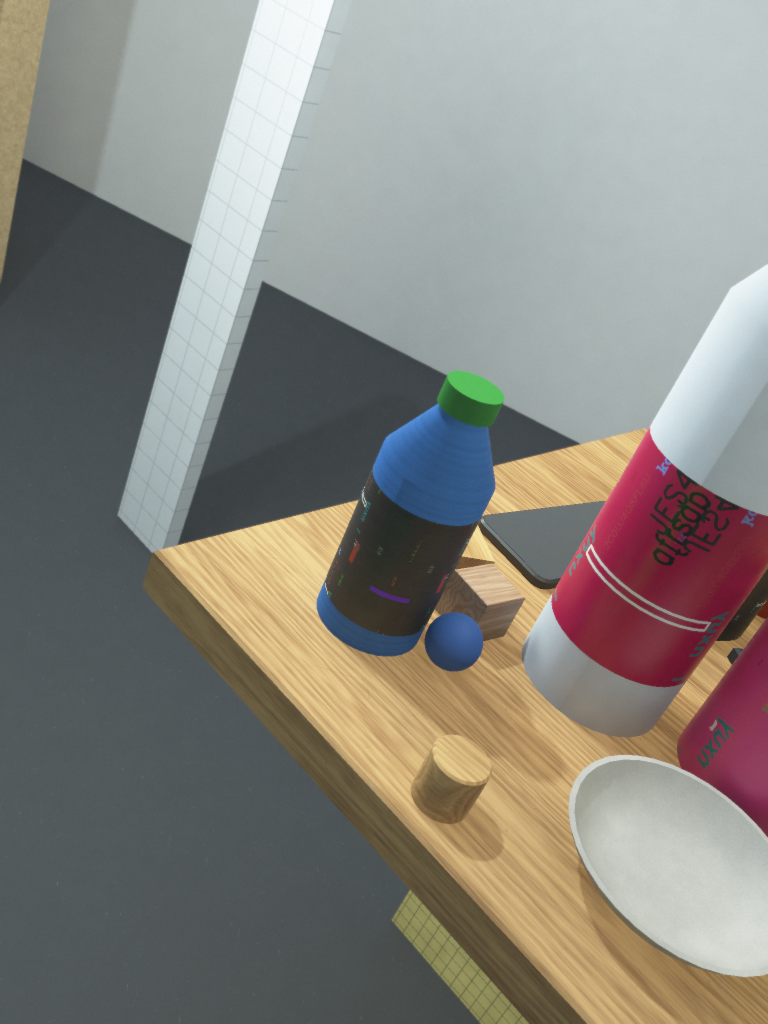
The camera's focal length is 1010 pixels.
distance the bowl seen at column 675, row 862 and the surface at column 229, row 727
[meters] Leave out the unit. 1.34
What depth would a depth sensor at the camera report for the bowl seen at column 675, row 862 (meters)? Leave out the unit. 0.49
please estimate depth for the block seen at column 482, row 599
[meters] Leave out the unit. 0.56
